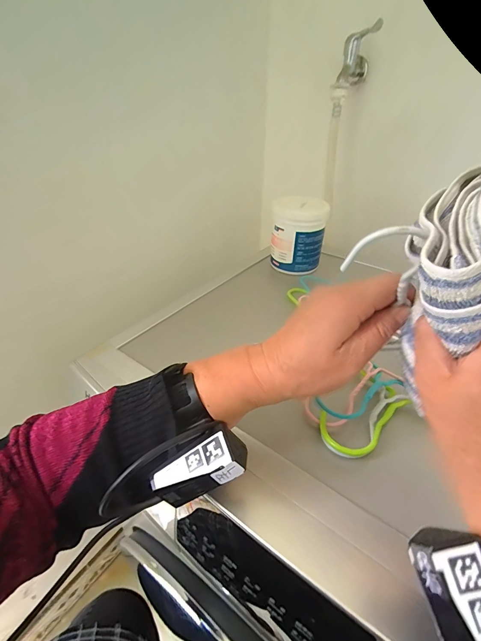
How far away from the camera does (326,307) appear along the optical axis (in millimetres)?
225

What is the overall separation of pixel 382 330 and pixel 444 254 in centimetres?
7.6

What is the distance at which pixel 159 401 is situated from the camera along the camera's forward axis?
0.818 feet

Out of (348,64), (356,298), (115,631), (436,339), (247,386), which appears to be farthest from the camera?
(348,64)

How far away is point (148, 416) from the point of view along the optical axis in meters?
0.249

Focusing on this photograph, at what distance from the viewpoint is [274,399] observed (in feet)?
0.812

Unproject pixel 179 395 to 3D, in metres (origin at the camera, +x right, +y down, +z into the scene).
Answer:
(-0.048, 0.058, 0.249)

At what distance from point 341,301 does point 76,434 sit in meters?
0.228

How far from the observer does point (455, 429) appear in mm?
186

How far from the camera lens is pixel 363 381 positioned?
347 mm

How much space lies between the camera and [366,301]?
8.70 inches

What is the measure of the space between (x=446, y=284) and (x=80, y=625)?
62.8 centimetres

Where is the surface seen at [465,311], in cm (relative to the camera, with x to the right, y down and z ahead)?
(11.2, -0.5, 16.0)

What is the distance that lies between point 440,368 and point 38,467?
0.296 meters

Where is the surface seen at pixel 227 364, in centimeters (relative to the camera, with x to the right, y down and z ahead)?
(-1.0, 3.5, 25.7)

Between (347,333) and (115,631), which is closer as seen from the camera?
(347,333)

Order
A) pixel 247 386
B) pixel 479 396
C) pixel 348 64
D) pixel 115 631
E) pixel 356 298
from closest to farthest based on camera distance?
pixel 479 396
pixel 356 298
pixel 247 386
pixel 115 631
pixel 348 64

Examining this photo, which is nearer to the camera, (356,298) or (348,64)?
(356,298)

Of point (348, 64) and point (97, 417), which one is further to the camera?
point (348, 64)

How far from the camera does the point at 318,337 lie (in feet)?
0.743

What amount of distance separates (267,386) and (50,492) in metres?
0.186

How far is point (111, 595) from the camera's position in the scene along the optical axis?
519 millimetres

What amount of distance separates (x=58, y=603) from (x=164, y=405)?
0.910m
